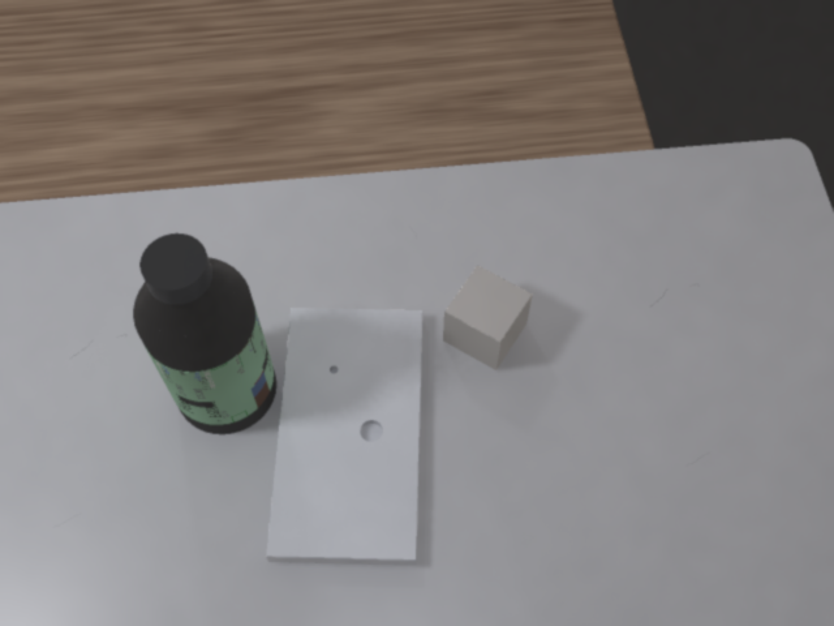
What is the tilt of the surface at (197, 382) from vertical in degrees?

0

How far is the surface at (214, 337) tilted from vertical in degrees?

30

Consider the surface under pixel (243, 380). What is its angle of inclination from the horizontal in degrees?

90

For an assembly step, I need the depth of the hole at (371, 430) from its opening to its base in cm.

0.5

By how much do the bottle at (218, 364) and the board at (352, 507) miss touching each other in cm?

0.5

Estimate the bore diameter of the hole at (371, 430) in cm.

1.3

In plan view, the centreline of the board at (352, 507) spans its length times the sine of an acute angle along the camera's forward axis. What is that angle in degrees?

89

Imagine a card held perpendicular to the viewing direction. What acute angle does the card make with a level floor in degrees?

29

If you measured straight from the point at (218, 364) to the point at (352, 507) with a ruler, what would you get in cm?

10.7

